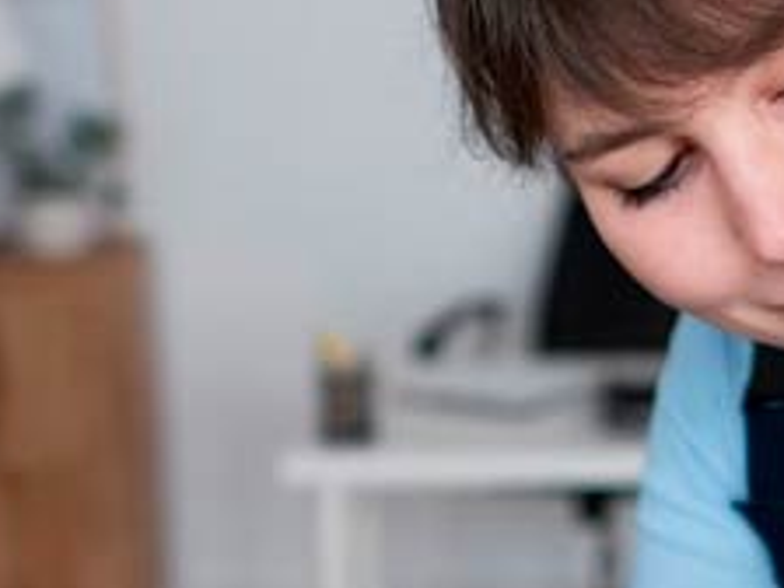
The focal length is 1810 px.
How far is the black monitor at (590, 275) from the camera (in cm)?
266.0
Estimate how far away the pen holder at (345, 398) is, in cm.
208.8
